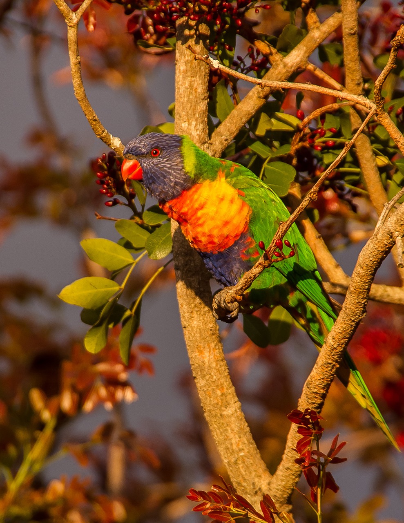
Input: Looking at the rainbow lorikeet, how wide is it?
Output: about 7.2 cm
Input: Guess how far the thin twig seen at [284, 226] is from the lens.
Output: about 41.6 cm
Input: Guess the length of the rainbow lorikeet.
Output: about 29.0 cm
